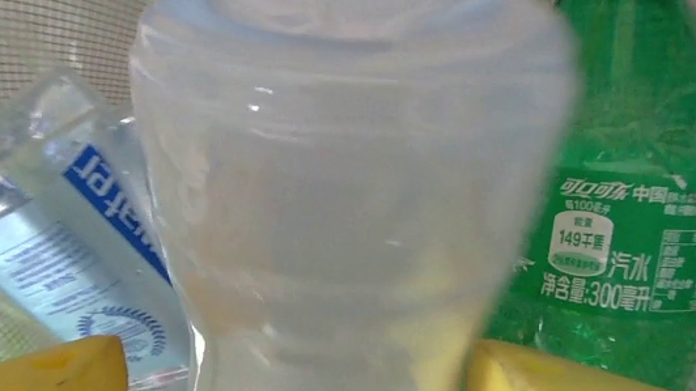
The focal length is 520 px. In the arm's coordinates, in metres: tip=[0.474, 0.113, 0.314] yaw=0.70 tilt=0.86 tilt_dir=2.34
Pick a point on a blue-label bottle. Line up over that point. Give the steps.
Blue-label bottle: pixel (71, 245)
Where the gripper would land: (297, 362)
Gap right in the picture ≈ -0.070 m
Gap up in the picture ≈ 0.034 m
Picture right, in the arm's axes = (cos(yaw), sin(yaw)) = (cos(0.70), sin(0.70)) = (0.765, 0.644)
Picture up, in the arm's axes = (-sin(yaw), cos(yaw)) = (-0.644, 0.765)
Move = gap right × picture right + gap up × picture up = -0.070 × (0.765, 0.644) + 0.034 × (-0.644, 0.765) = (-0.075, -0.019) m
New position = tip + move = (0.474, 0.113) + (-0.075, -0.019) = (0.399, 0.094) m
Length of the move = √((-0.075)² + (-0.019)²) = 0.077 m
Already lined up (within 0.02 m)? 0.077 ≥ 0.02, so no
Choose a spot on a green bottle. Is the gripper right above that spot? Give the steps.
Green bottle: pixel (620, 166)
Where the gripper would land: (297, 362)
Gap right in the picture ≈ 0.066 m
Gap up in the picture ≈ 0.038 m
Picture right, in the arm's axes = (cos(yaw), sin(yaw)) = (cos(0.70), sin(0.70)) = (0.765, 0.644)
Picture up, in the arm's axes = (-sin(yaw), cos(yaw)) = (-0.644, 0.765)
Move = gap right × picture right + gap up × picture up = 0.066 × (0.765, 0.644) + 0.038 × (-0.644, 0.765) = (0.026, 0.072) m
New position = tip + move = (0.474, 0.113) + (0.026, 0.072) = (0.500, 0.185) m
Length of the move = √(0.026² + 0.072²) = 0.077 m
Lined up (within 0.02 m)? 0.077 ≥ 0.02, so no
